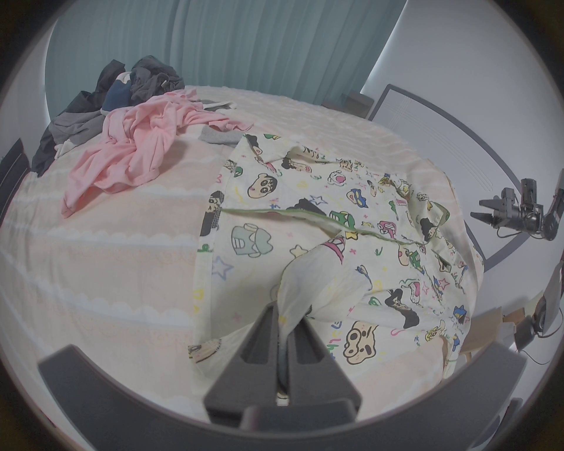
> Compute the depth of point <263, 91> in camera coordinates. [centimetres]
101.5 cm
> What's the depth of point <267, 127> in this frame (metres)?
0.372 m
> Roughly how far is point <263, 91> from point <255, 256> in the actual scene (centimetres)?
144.2 cm
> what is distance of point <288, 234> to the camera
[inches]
7.3 in
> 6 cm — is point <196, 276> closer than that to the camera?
no
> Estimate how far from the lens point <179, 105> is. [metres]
0.234 m
